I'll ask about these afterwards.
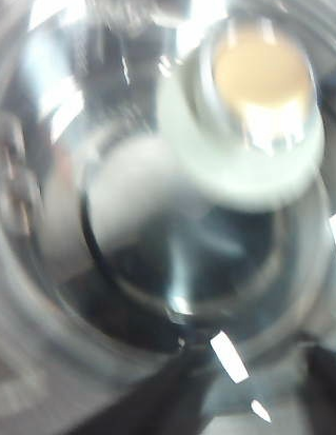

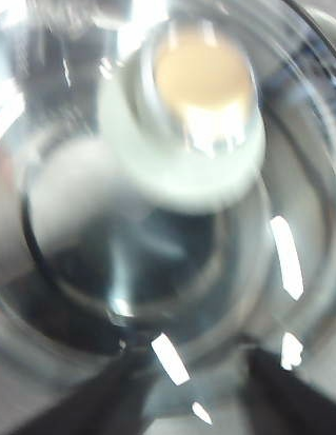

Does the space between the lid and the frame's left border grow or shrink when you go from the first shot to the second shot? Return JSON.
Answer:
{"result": "shrink"}
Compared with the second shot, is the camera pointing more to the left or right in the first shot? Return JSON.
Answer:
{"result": "left"}
